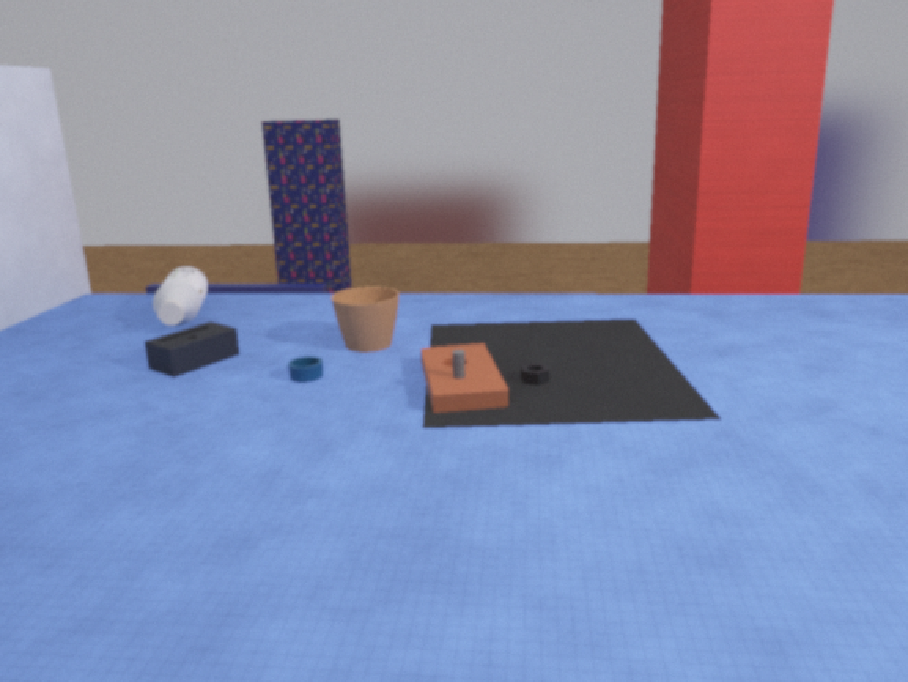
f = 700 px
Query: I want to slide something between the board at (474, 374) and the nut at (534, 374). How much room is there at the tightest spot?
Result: 1 in
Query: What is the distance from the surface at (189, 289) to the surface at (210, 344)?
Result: 7 in
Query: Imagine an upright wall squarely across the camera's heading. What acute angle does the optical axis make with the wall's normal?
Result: 19 deg
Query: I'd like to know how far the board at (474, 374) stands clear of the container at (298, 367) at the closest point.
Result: 4 in
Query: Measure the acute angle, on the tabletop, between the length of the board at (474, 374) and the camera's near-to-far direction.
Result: 7 deg
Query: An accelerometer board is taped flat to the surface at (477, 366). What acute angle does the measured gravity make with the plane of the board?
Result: 90 deg
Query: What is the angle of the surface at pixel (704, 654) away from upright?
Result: 90 deg
